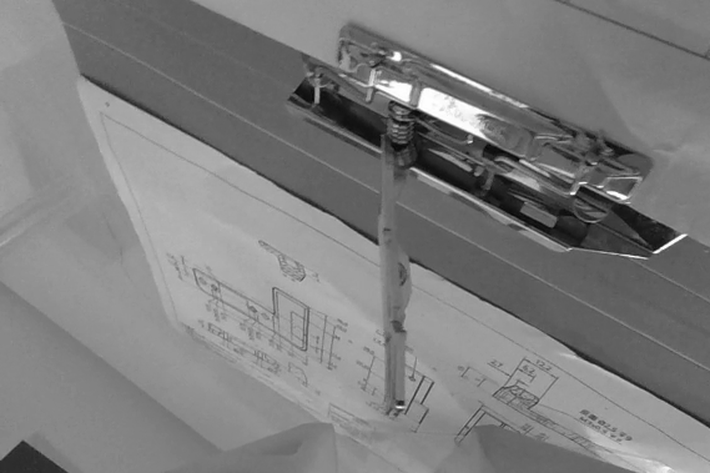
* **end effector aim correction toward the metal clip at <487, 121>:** Right: 1.8 centimeters, up: 5.3 centimeters
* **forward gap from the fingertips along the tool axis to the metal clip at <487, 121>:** 4.3 centimeters
